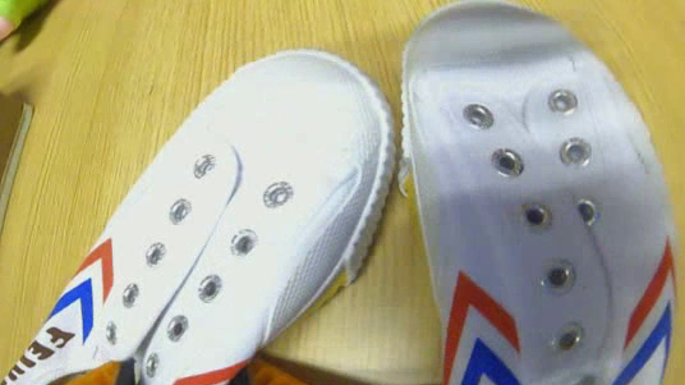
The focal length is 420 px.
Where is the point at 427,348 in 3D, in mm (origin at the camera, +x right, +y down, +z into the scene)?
(34, 61, 138)

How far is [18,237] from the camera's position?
0.679 feet

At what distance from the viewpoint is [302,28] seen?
0.209 m

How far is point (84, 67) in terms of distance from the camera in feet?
0.850

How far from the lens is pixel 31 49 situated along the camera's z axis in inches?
12.17

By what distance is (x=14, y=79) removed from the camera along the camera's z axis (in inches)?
11.62

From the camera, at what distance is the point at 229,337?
11.8cm

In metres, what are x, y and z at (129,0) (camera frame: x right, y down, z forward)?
(-0.159, -0.184, 0.277)

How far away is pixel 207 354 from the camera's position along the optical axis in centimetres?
11.6

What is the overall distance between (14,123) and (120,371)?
0.246 metres

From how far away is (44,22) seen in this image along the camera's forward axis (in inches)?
12.69

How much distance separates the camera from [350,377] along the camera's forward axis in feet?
0.459

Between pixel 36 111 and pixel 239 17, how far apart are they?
187 millimetres

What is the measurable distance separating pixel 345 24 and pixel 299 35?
0.026m

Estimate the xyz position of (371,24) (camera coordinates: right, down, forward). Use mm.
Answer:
(21, -95, 199)

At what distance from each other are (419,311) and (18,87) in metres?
0.381
